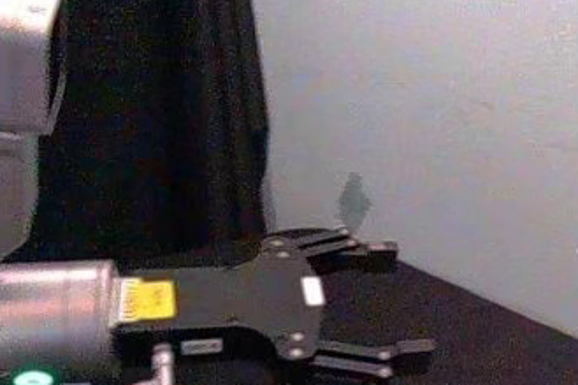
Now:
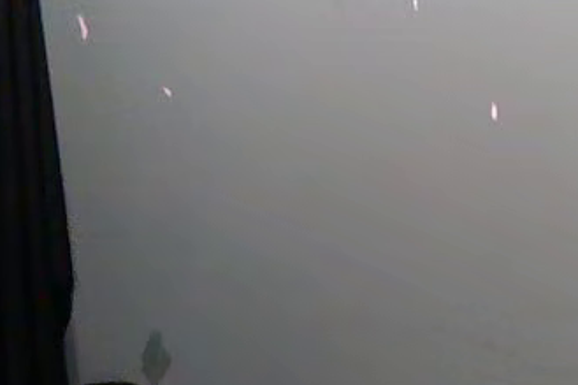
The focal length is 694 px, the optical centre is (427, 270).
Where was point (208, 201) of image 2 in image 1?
[411, 17]
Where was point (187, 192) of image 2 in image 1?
[387, 11]
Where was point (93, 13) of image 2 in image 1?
out of view
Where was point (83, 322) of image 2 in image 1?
[279, 169]
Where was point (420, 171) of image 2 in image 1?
out of view
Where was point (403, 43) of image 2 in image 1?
out of view
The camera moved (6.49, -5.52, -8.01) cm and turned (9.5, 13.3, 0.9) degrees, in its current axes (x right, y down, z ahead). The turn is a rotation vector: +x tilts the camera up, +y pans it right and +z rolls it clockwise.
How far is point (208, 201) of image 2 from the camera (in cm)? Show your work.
In image 1: (411, 17)
Lens distortion: small
Corrected for the turn = (411, 17) rotated by (-9.5, -13.3, -0.9) degrees = (247, 137)
Shift in y = 137 - 201 = -64 px
Pixels from centre = 137 - 270 = -133 px
Depth = (focal length * move down - pixels from centre * move ahead) / shift = (694 * (-5.52) - (-133) * (-8.01)) / (-64) = (-3830.88 - 1065.33) / (-64) = -4896.21 / (-64) = 76.5 cm
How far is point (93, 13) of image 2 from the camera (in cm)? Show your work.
In image 1: out of view, so can't triangulate
Depth ~ 84.5 cm
